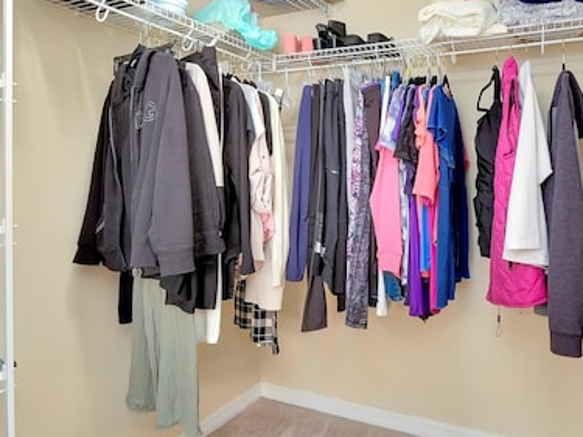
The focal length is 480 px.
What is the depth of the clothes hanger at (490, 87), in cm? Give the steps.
Endpoints: (492, 67), (492, 106)
Actual span ≈ 15.4 cm
Span in the image = 106 - 67 = 39 px
Depth = focal length · actual span / span in the image = 480 · 15.4 / 39 = 189.5 cm
